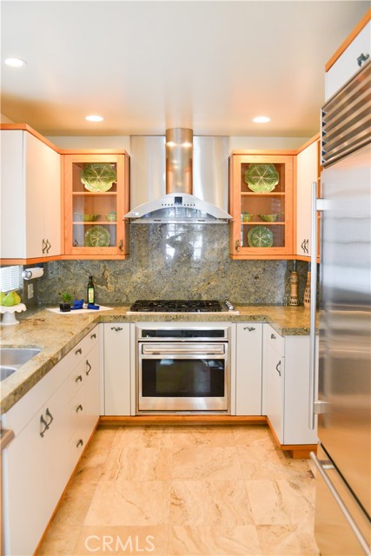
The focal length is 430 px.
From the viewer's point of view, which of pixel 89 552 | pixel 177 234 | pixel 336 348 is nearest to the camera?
pixel 336 348

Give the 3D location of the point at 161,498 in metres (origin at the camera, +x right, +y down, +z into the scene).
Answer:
(-0.14, 1.28, 2.52)

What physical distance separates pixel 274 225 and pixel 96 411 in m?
2.11

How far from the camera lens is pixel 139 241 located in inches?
158

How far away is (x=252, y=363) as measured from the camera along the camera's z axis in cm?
344

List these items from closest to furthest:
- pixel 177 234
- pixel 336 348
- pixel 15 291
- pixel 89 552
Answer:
pixel 336 348, pixel 89 552, pixel 15 291, pixel 177 234

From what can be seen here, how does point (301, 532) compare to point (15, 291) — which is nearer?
point (301, 532)

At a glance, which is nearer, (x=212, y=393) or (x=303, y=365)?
(x=303, y=365)

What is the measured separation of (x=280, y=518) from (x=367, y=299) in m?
1.52

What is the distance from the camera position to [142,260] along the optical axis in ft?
13.3

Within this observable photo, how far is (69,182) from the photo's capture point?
3680mm

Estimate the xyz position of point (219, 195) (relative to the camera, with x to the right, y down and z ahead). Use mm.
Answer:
(303, -734, 3869)

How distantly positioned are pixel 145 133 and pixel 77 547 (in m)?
3.10

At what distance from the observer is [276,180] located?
3.75 m

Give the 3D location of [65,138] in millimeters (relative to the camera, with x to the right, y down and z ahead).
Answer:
(-1089, -1267, 3934)

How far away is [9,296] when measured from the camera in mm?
2986

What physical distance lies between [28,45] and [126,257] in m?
2.03

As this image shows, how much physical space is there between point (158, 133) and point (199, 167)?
463mm

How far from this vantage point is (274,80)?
2.61m

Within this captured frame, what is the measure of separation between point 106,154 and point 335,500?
121 inches

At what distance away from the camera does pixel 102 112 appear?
126 inches

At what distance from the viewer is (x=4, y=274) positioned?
10.6ft

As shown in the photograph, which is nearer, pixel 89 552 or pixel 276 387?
pixel 89 552
